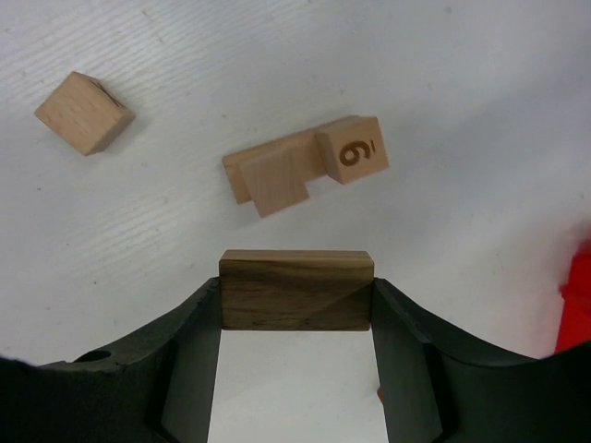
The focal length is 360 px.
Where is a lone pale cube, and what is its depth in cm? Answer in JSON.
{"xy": [84, 113], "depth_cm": 17.9}
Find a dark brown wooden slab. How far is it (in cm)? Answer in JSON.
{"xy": [295, 291], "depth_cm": 13.6}
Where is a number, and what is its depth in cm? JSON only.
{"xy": [351, 150], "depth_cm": 19.9}
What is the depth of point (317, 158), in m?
0.23
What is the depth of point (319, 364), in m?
0.29
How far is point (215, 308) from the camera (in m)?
0.13
